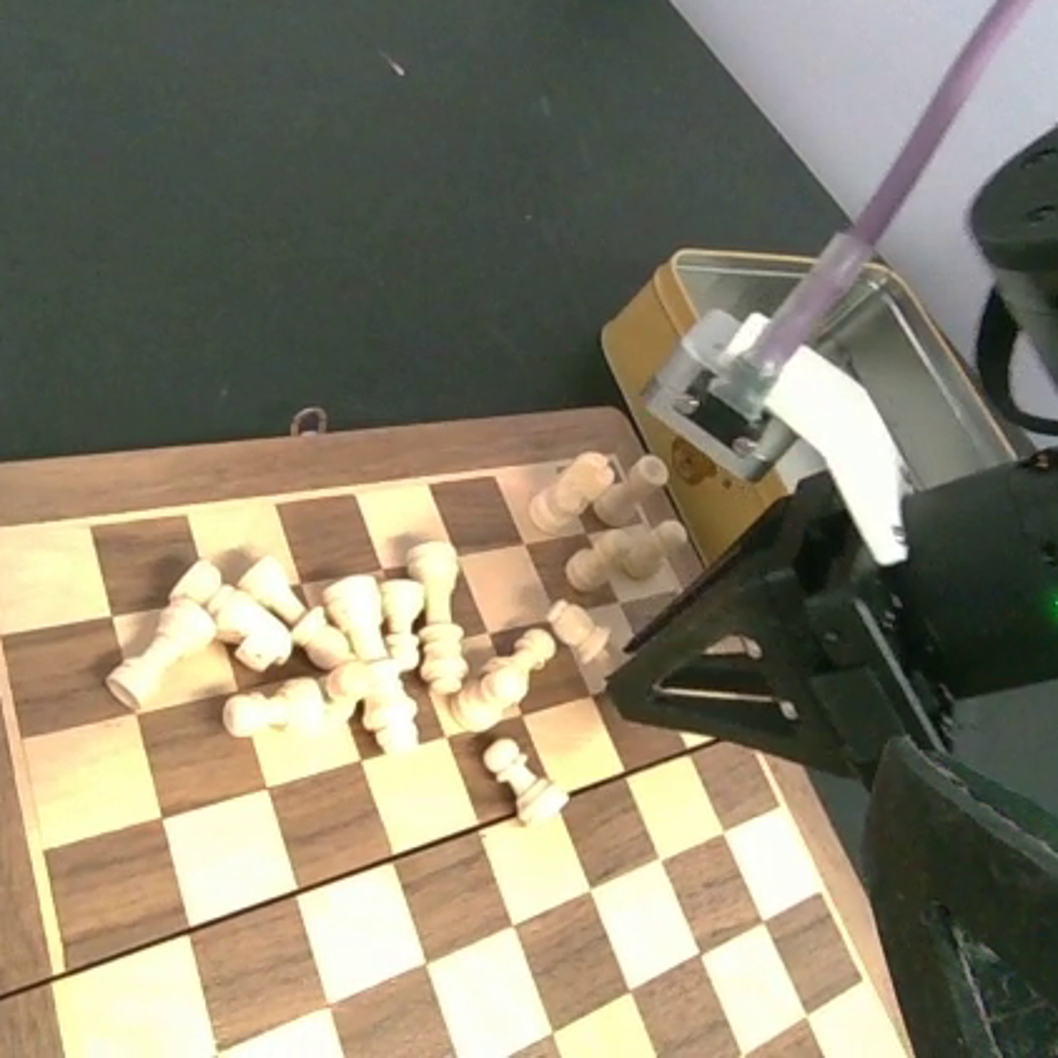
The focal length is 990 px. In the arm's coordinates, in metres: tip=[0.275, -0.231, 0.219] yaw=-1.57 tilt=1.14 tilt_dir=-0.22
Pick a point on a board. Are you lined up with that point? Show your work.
Board: pixel (164, 851)
Spot straight below the gripper: (89, 1023)
Error right in the image: about 0.011 m
Error up in the image: about 0.041 m
Image right, in the arm's axes = (cos(yaw), sin(yaw)) = (cos(-1.57), sin(-1.57)) = (0.001, -1.000)
Image up, in the arm's axes = (-sin(yaw), cos(yaw)) = (1.000, 0.001)
Move = error right * image right + error up * image up = 0.011 * (0.001, -1.000) + 0.041 * (1.000, 0.001) = (0.041, -0.011) m
Target = tip + move = (0.275, -0.231) + (0.041, -0.011) = (0.316, -0.242) m
Length of the move = sqrt(0.041^2 + (-0.011)^2) = 0.042 m
Lined up (within 0.02 m)? 0.042 >= 0.02, so no
